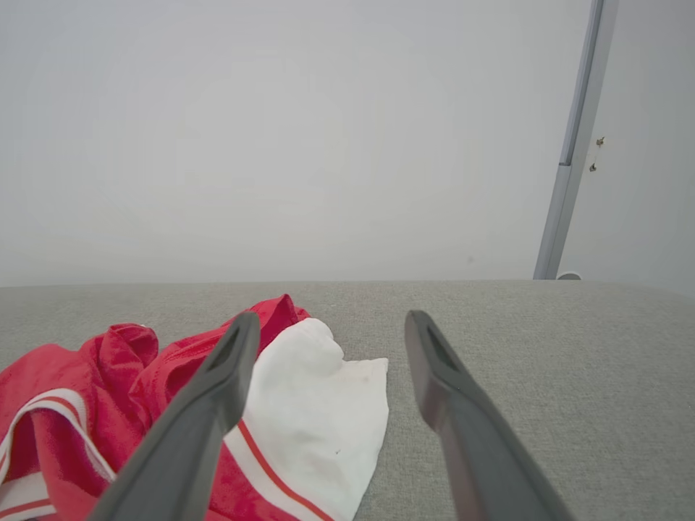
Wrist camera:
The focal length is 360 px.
- Could you check which is nearer to the camera, pixel (20, 82) or pixel (216, 299)?
A) pixel (20, 82) B) pixel (216, 299)
- B) pixel (216, 299)
- Estimate how far pixel (245, 244) lies from pixel (582, 186) in the physical scene.
A) 38.0 centimetres B) 114.7 centimetres C) 54.9 centimetres D) 79.4 centimetres
- C) 54.9 centimetres
- I need the actual distance from pixel (20, 82) to pixel (477, 428), not the on-screen one.
A) 135.8 centimetres B) 69.3 centimetres
- B) 69.3 centimetres
